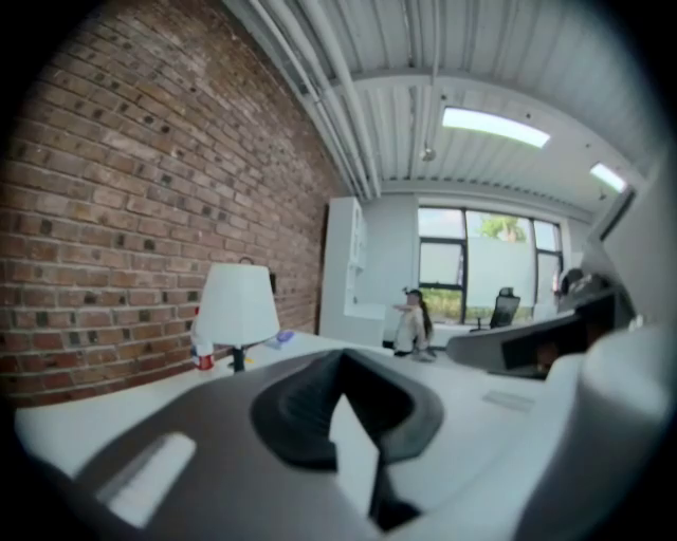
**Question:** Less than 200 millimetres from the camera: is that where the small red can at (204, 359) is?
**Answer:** No

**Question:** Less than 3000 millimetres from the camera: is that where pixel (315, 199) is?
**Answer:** Yes

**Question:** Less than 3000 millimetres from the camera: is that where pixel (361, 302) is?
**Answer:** Yes

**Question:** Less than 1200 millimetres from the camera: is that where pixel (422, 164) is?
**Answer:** No

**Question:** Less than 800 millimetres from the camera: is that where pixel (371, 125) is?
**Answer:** No

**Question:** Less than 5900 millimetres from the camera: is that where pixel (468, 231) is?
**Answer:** Yes

